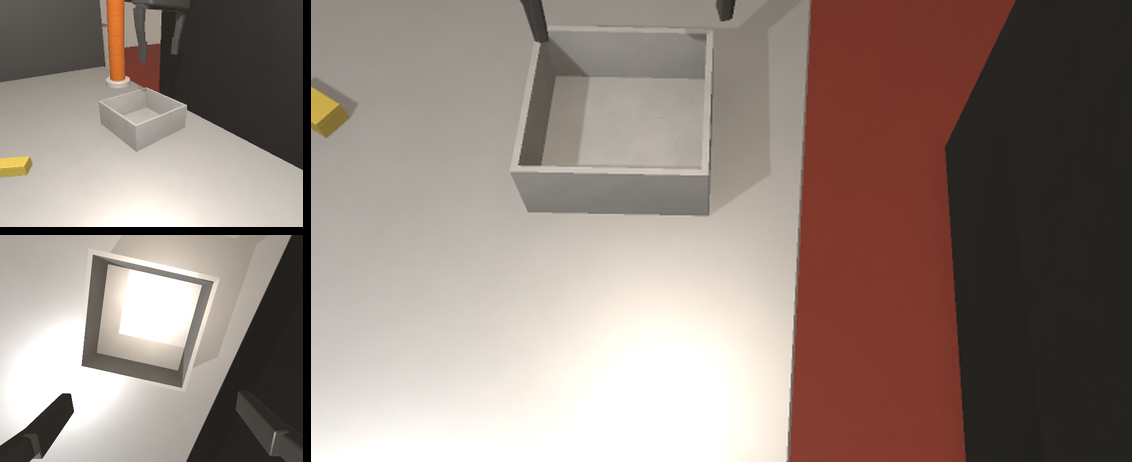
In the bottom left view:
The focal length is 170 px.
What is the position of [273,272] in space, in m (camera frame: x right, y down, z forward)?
(0.169, -0.106, 0.239)

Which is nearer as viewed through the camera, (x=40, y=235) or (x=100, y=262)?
(x=100, y=262)

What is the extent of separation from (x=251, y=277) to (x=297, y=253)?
0.747 m

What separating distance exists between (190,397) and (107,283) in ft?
0.749

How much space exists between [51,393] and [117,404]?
4.76 inches

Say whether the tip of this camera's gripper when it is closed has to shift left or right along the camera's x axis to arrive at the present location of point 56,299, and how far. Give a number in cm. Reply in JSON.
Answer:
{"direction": "left", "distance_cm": 14.7}

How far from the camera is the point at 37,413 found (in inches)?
12.89

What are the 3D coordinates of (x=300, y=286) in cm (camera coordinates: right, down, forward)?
(56.9, -23.8, 66.1)

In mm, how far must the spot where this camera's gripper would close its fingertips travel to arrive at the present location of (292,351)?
699

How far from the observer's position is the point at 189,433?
0.322 metres

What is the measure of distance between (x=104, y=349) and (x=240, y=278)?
229mm

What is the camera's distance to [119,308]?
261 millimetres

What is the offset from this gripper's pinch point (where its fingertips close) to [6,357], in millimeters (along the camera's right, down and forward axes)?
(-251, -21, 182)

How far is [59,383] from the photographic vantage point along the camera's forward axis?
12.08 inches

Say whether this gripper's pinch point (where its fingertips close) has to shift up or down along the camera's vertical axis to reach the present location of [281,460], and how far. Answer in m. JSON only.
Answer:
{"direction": "down", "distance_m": 0.309}

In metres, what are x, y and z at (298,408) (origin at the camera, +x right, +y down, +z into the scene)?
(0.448, 0.183, 0.529)

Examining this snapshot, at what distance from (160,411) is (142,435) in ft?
0.214

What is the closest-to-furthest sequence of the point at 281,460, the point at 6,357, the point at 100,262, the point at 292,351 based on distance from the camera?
the point at 100,262
the point at 6,357
the point at 281,460
the point at 292,351

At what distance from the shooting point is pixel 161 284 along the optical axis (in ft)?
0.815

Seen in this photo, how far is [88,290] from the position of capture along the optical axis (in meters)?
0.201

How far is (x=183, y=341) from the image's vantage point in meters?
0.270

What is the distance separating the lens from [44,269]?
25.4 centimetres

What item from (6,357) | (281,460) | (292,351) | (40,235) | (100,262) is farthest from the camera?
(292,351)

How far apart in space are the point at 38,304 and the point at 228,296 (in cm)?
28.6

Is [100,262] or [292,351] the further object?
[292,351]

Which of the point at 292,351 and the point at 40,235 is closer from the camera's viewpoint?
the point at 40,235

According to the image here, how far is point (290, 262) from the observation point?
0.752 meters
